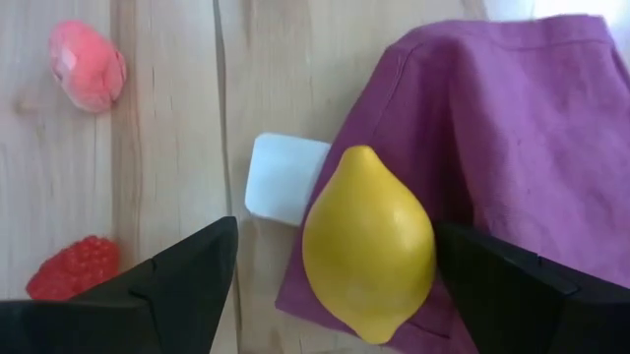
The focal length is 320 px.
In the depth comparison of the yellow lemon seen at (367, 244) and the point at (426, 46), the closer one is the yellow lemon seen at (367, 244).
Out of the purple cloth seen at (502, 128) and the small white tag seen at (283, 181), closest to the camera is the purple cloth.
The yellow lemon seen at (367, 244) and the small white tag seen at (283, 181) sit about five centimetres from each other.
